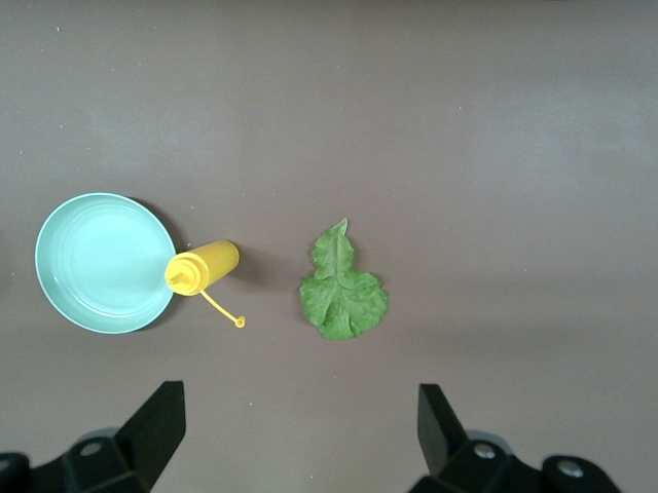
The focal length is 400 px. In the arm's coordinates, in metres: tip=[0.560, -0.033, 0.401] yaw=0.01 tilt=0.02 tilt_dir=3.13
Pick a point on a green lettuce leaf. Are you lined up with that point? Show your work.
Green lettuce leaf: at (343, 298)
Spot straight below the gripper: (327, 258)
Gap right in the image ≈ 0.021 m
Gap up in the image ≈ -0.057 m
Image right, in the arm's axes = (cos(yaw), sin(yaw)) = (cos(0.01), sin(0.01)) = (1.000, 0.010)
Image up, in the arm's axes = (-sin(yaw), cos(yaw)) = (-0.010, 1.000)
Move = gap right × image right + gap up × image up = 0.021 × (1.000, 0.010) + (-0.057) × (-0.010, 1.000) = (0.022, -0.057) m
New position = tip + move = (0.560, -0.033) + (0.022, -0.057) = (0.582, -0.090) m
Length of the move = √(0.022² + (-0.057)²) = 0.061 m
Lined up (within 0.02 m)? 0.061 ≥ 0.02, so no
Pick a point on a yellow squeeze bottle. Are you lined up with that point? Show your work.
Yellow squeeze bottle: at (197, 267)
Spot straight below the gripper: (327, 258)
Gap right in the image ≈ -0.134 m
Gap up in the image ≈ 0.011 m, after correcting for the viewing angle (in raw pixels, the point is below the landing spot)
Image right, in the arm's axes = (cos(yaw), sin(yaw)) = (cos(0.01), sin(0.01)) = (1.000, 0.010)
Image up, in the arm's axes = (-sin(yaw), cos(yaw)) = (-0.010, 1.000)
Move = gap right × image right + gap up × image up = -0.134 × (1.000, 0.010) + 0.011 × (-0.010, 1.000) = (-0.134, 0.010) m
New position = tip + move = (0.560, -0.033) + (-0.134, 0.010) = (0.426, -0.023) m
Length of the move = √((-0.134)² + 0.010²) = 0.134 m
Lined up (within 0.02 m)? 0.134 ≥ 0.02, so no
